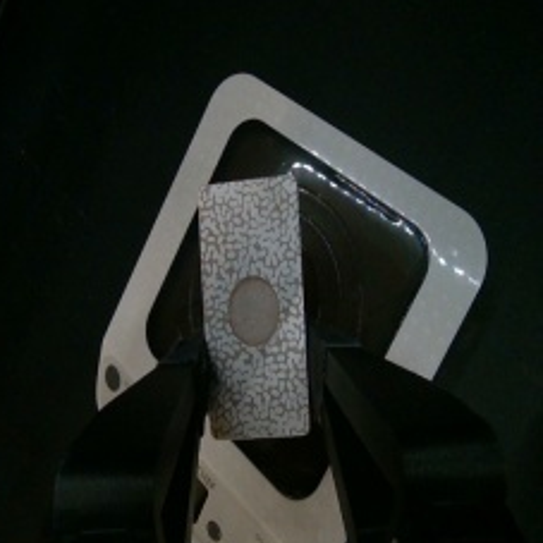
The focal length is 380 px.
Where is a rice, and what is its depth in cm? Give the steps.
Position in the image: (249, 307)
Opposite edges: (203, 310), (303, 305)
Apparent size = √((303 - 203)² + (310 - 305)²) = 100 px
True size ≈ 3.5 cm
Depth = focal length × true size / apparent size = 380 × 3.5 / 100 = 13.3 cm
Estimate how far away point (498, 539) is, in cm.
6.7
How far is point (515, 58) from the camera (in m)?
0.18
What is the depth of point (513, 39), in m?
0.19
